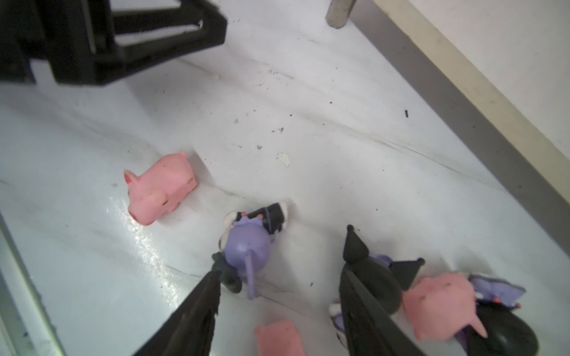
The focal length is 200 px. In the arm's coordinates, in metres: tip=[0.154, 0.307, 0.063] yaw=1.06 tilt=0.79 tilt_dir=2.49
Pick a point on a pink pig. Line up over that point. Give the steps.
Pink pig: pixel (157, 190)
Spot straight below the gripper: (265, 266)
Gap right in the picture ~ -0.069 m
Gap up in the picture ~ 0.045 m
Picture right, in the arm's axes = (cos(yaw), sin(yaw)) = (cos(1.06), sin(1.06)) = (0.489, 0.872)
Picture up, in the arm's axes = (-sin(yaw), cos(yaw)) = (-0.872, 0.489)
Move = gap right * picture right + gap up * picture up = -0.069 * (0.489, 0.872) + 0.045 * (-0.872, 0.489) = (-0.073, -0.038) m
Target = tip + move = (0.154, 0.307) + (-0.073, -0.038) = (0.081, 0.269) m
Length of the move = sqrt((-0.073)**2 + (-0.038)**2) = 0.082 m
Lined up to begin with (within 0.02 m)? 0.082 >= 0.02, so no
